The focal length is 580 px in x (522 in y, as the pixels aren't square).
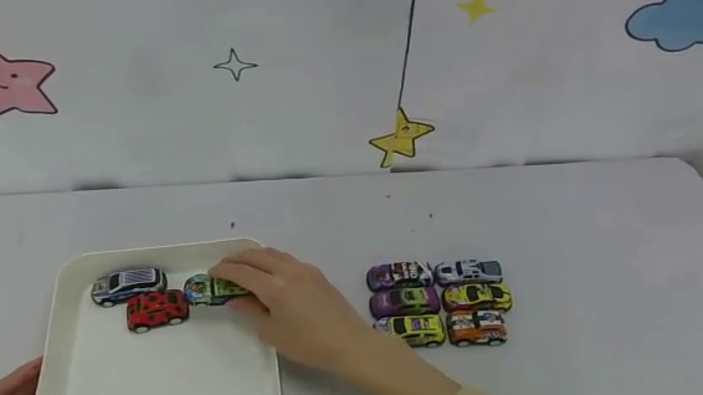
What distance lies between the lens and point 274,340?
450mm

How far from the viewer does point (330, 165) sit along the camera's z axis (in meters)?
0.66

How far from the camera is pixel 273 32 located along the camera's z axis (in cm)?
52.3

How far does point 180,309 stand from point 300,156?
0.722 ft

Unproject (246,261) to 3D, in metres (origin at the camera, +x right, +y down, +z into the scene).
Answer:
(-0.084, 0.057, 0.468)

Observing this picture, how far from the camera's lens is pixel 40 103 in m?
0.55

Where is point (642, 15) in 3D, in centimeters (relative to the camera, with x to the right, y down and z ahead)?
(27.3, -19.0, 54.5)

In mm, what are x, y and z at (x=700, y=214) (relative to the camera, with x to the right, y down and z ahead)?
(422, 23, 700)

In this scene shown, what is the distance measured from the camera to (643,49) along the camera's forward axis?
1.882ft

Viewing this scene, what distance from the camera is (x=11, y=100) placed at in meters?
0.54

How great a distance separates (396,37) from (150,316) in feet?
1.17

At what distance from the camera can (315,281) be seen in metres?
0.46

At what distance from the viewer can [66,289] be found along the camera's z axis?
0.51m

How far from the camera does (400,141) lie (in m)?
0.66
